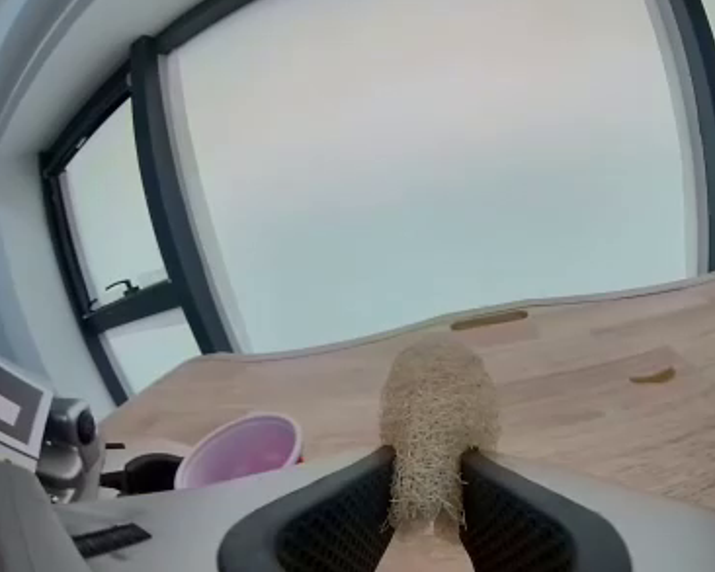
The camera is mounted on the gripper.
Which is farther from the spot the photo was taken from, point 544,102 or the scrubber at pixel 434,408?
point 544,102
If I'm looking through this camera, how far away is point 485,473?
7.6 cm
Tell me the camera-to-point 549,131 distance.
60.0 cm
